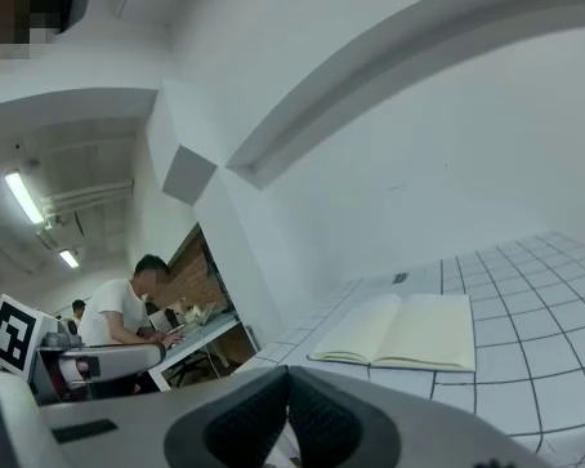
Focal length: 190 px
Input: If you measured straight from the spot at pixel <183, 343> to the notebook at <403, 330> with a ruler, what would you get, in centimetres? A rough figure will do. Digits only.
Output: 108
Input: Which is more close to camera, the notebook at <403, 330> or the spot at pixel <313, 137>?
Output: notebook at <403, 330>
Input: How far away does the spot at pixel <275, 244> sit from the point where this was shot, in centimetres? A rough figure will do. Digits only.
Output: 94
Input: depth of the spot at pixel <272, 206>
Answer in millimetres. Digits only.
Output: 974
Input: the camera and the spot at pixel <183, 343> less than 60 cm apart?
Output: No.
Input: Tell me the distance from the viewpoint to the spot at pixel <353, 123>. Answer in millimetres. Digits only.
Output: 657
